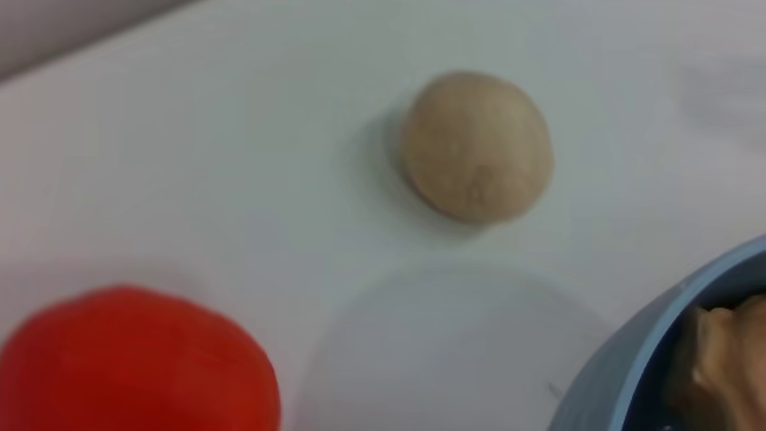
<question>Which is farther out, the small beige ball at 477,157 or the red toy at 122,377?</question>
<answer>That would be the small beige ball.</answer>
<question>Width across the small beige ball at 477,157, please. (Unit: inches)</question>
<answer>Somewhere near 2.4 in.</answer>
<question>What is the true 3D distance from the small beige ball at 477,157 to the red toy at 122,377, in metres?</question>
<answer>Estimated: 0.155 m.</answer>
